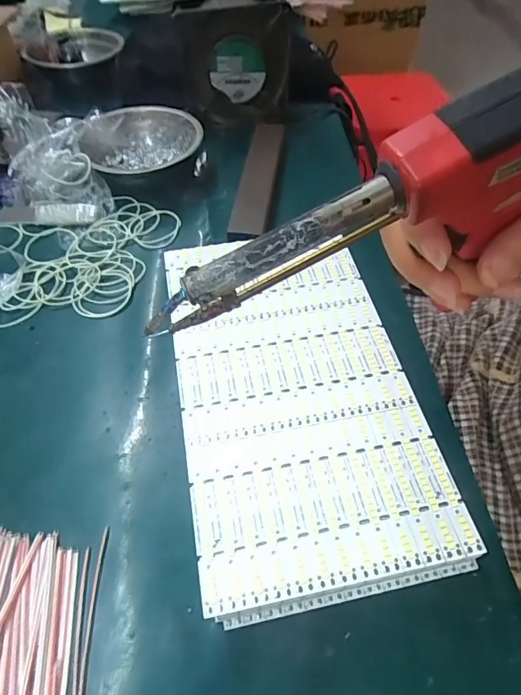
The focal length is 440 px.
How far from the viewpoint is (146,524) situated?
26.1 centimetres

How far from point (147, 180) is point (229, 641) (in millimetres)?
383

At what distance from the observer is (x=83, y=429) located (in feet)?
0.983

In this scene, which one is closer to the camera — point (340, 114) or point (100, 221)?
point (100, 221)

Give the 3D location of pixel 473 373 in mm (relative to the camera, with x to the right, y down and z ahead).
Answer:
(179, 22, 372)

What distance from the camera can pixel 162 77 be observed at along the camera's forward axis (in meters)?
0.526

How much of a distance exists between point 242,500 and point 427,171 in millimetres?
180

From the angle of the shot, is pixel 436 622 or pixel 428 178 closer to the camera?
pixel 428 178

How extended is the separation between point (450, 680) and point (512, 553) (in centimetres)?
12.3

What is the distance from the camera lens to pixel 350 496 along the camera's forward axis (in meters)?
0.239

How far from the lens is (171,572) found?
0.246 m

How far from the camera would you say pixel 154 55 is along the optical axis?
517mm

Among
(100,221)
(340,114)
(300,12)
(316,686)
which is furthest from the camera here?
(300,12)

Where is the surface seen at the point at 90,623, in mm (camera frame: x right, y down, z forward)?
(-90, 146, 234)

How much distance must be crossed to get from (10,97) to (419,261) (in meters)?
0.439

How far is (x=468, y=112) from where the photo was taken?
15.3cm

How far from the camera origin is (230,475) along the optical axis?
0.247 m

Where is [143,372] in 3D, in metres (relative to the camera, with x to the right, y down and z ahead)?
(-0.085, 0.018, 0.323)

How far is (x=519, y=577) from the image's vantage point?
30.0 cm

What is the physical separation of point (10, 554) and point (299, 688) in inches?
6.61

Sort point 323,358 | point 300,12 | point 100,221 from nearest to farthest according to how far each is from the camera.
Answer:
1. point 323,358
2. point 100,221
3. point 300,12

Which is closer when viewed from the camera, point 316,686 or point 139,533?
point 316,686

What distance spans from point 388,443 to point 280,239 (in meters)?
0.152
